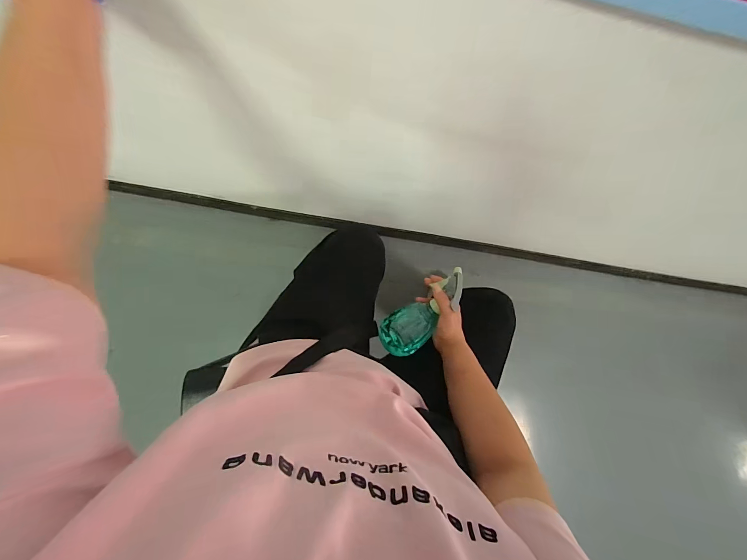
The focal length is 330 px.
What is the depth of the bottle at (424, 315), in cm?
61.8
